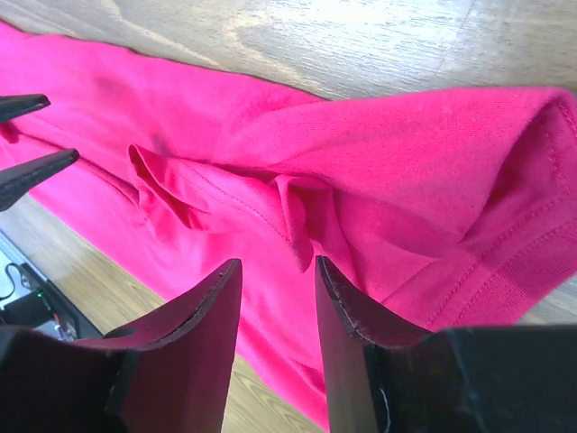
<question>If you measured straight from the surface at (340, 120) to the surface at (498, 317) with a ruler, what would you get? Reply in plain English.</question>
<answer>Around 4.1 inches.</answer>
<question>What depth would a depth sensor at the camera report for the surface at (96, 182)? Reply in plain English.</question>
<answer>Its depth is about 12.5 inches.</answer>
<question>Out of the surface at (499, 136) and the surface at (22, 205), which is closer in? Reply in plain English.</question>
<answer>The surface at (499, 136) is closer to the camera.</answer>
